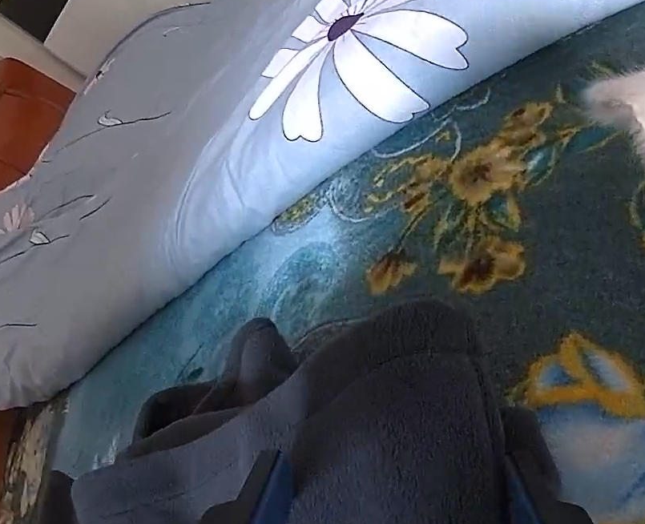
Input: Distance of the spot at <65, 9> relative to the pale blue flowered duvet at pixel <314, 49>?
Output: The spot at <65, 9> lies at a distance from the pale blue flowered duvet at pixel <314, 49> of about 1700 mm.
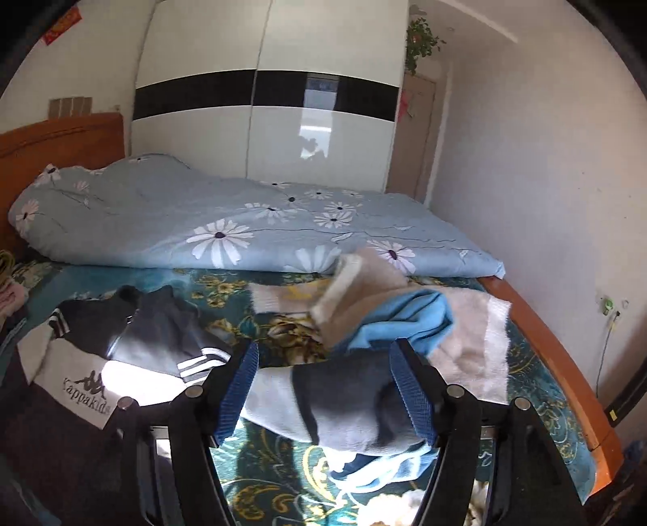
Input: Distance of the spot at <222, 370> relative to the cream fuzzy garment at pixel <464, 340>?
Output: The spot at <222, 370> lies at a distance from the cream fuzzy garment at pixel <464, 340> of about 465 mm.
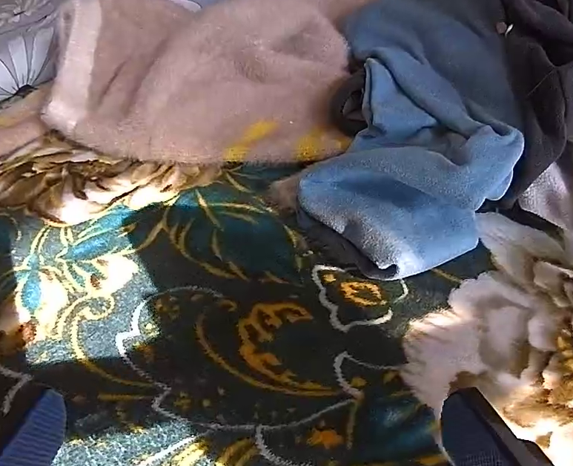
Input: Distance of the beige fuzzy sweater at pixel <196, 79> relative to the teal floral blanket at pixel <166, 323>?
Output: The beige fuzzy sweater at pixel <196, 79> lies at a distance from the teal floral blanket at pixel <166, 323> of about 214 mm.
